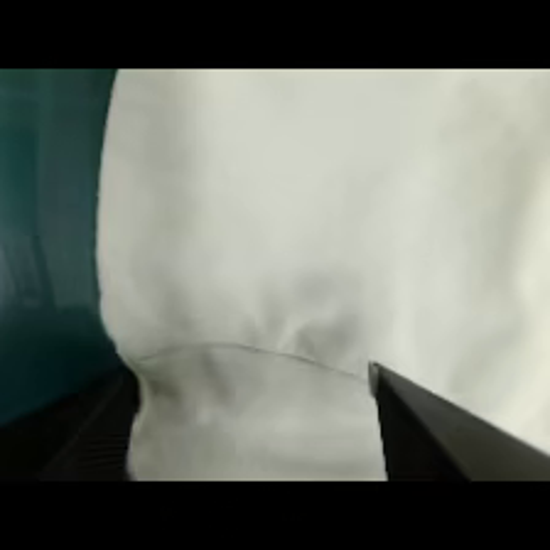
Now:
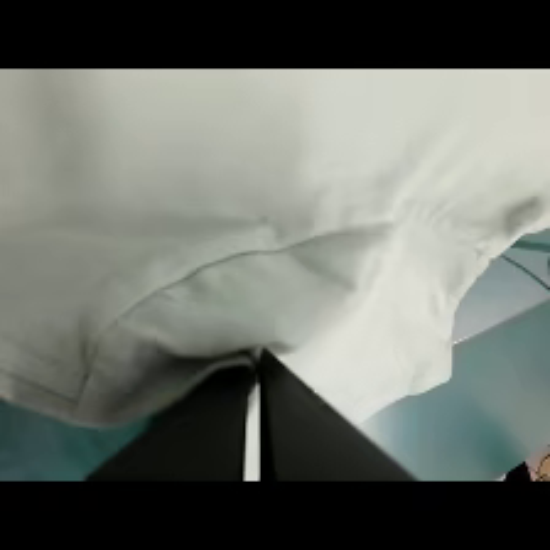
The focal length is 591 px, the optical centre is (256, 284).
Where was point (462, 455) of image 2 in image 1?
out of view
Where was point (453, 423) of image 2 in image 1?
out of view
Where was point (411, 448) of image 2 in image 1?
out of view
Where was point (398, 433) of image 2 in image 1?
out of view
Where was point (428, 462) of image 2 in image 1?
out of view
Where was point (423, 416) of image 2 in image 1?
out of view
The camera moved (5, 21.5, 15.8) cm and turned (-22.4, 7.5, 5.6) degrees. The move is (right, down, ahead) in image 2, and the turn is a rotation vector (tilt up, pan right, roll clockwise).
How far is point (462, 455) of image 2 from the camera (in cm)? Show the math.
Same point in image 1: out of view, so can't triangulate
Depth ~ 42.0 cm
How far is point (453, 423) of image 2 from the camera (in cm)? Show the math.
Same point in image 1: out of view, so can't triangulate
Depth ~ 39.5 cm
